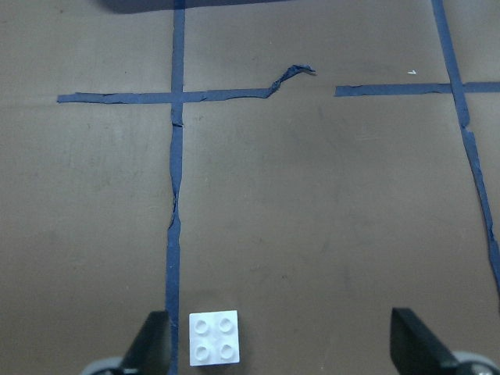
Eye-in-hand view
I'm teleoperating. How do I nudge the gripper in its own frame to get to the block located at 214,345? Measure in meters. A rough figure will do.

left 0.04m; down 0.05m; forward 0.07m

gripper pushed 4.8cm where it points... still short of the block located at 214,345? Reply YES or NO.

YES

